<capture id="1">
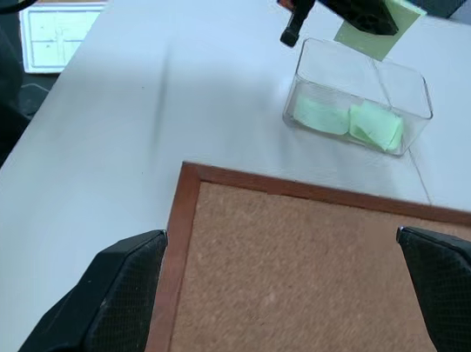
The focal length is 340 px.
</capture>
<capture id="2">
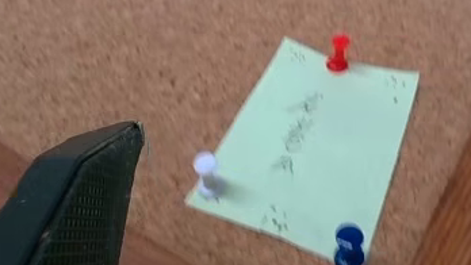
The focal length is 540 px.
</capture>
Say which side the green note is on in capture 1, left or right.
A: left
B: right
B
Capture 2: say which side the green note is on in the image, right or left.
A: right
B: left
A
